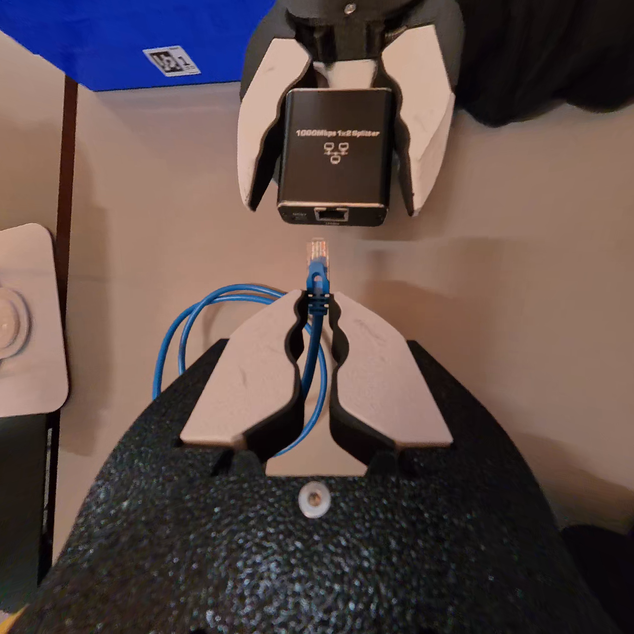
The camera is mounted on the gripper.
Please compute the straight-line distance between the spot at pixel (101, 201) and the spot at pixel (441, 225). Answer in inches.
14.6 in
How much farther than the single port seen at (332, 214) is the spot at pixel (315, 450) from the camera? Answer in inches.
5.2 in
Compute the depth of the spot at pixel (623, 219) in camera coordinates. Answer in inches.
8.4 in
